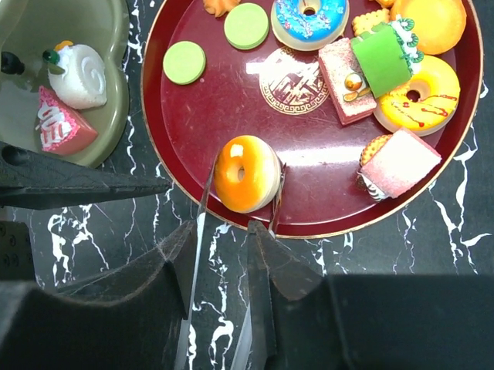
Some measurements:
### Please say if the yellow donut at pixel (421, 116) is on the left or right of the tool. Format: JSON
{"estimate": "right"}

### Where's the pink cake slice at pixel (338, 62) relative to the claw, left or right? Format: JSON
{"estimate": "right"}

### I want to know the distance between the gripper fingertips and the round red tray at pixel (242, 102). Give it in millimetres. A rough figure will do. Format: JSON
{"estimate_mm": 212}

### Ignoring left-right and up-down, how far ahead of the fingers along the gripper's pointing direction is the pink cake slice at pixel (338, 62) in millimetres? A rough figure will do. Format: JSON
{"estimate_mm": 179}

